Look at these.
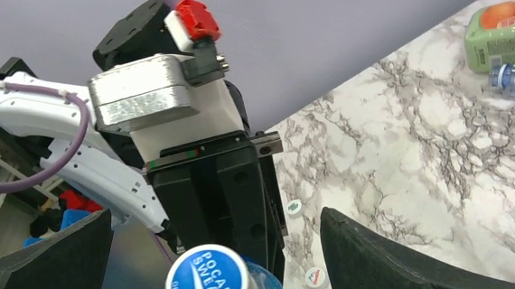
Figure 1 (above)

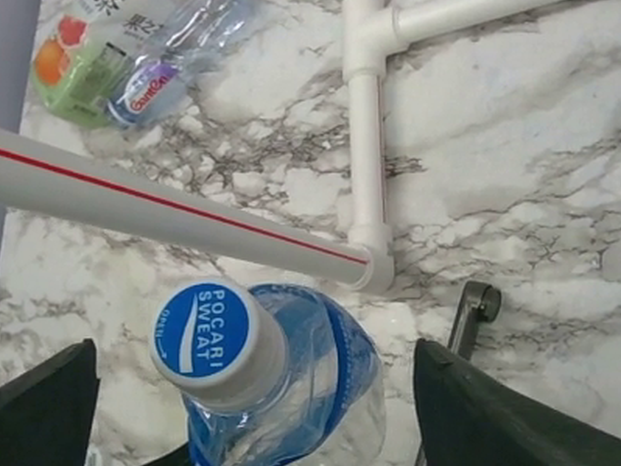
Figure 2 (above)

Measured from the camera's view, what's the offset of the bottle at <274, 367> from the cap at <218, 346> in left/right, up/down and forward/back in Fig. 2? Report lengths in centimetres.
1.3 cm right / 0.7 cm down / 1.5 cm forward
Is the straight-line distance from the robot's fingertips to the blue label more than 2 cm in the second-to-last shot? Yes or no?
Yes
